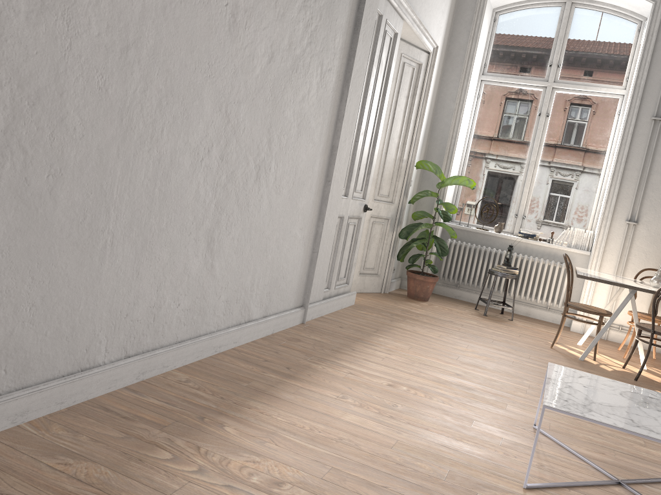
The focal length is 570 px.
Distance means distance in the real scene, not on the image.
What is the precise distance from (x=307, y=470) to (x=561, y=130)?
20.1 feet

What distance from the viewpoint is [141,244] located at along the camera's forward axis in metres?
2.73

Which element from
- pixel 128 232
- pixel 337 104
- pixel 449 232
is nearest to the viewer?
pixel 128 232

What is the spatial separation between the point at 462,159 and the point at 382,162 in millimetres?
1675

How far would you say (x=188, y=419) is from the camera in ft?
8.48

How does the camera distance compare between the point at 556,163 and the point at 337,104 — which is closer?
the point at 337,104

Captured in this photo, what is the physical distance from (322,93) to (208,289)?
68.0 inches

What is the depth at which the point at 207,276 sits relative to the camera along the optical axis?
10.9ft

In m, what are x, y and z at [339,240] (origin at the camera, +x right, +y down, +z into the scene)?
(0.08, -0.11, 5.18)

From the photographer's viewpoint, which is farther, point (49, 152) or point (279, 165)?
point (279, 165)

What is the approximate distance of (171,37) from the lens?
261 centimetres

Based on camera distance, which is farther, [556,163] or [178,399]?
[556,163]

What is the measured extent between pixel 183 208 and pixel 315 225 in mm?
1743

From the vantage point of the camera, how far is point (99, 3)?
221 centimetres

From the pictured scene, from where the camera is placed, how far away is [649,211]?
634cm

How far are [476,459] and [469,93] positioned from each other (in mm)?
5406

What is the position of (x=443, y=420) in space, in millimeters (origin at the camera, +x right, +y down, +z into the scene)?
(624, 927, 3152)

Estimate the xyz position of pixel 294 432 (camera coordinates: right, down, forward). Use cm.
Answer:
(-17, 84, 265)

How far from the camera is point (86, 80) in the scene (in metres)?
2.23

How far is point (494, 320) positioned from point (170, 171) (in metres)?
4.62

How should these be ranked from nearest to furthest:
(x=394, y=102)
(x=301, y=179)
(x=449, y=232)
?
(x=301, y=179)
(x=394, y=102)
(x=449, y=232)

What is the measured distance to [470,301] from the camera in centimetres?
737

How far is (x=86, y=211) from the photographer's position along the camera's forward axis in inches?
93.4
